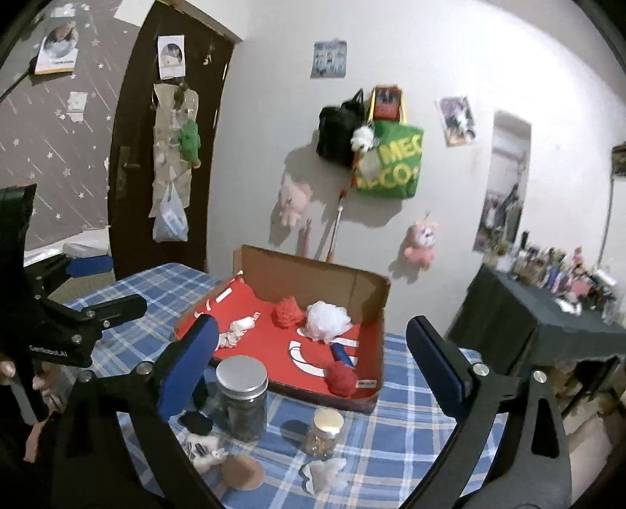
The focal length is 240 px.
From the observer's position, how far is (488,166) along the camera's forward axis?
1.04 meters

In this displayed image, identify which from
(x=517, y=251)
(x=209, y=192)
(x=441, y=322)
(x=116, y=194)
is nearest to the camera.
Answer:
(x=116, y=194)

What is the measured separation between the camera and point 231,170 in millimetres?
1517

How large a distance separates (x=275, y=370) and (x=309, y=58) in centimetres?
161.6

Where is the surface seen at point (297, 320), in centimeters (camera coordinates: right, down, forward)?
(-3.0, 15.4, 51.3)

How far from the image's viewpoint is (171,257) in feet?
4.49

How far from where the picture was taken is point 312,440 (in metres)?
0.23

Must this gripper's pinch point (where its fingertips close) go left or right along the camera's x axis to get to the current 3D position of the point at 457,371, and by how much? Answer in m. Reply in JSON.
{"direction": "right", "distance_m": 0.049}

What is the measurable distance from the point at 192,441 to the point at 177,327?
0.21m

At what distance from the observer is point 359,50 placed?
106.7 centimetres

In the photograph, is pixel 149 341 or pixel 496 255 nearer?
pixel 149 341

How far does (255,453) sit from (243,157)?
1.56 meters

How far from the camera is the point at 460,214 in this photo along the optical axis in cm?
116.5

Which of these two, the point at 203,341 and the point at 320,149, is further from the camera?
the point at 320,149

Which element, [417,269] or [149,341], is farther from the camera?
[417,269]

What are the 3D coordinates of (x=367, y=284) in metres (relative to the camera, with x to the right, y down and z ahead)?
(0.126, 0.078, 0.528)

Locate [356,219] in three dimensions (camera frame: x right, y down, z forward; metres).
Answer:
(0.261, -0.173, 1.360)

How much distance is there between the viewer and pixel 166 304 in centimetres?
50.9

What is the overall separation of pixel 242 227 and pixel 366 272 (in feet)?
4.09

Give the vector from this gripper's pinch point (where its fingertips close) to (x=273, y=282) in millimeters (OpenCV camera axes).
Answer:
(-92, 44, 456)

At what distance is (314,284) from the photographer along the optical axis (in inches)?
22.04

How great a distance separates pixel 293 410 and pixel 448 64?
67.05 inches

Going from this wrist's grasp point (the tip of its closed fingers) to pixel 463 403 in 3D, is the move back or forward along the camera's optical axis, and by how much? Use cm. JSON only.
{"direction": "back", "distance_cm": 7.5}

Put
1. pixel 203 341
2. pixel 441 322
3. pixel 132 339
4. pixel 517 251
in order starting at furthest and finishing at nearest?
1. pixel 441 322
2. pixel 517 251
3. pixel 132 339
4. pixel 203 341

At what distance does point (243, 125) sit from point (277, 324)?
138.2cm

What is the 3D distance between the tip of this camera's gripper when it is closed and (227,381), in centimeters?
15.8

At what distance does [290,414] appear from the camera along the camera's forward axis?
0.994ft
